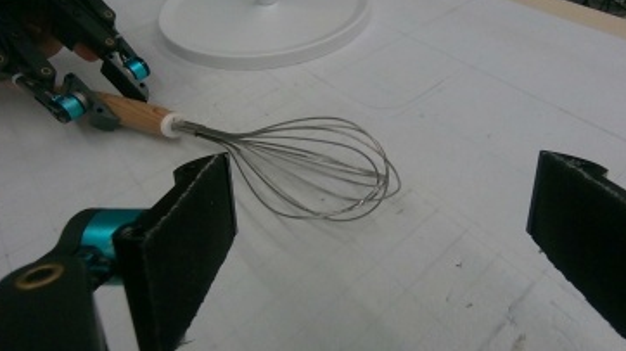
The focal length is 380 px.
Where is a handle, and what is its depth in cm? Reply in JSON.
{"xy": [144, 118], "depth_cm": 24.7}
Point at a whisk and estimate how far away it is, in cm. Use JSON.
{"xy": [313, 163], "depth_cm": 23.7}
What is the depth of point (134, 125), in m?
0.251
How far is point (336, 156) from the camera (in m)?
0.240
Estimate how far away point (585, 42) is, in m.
0.323
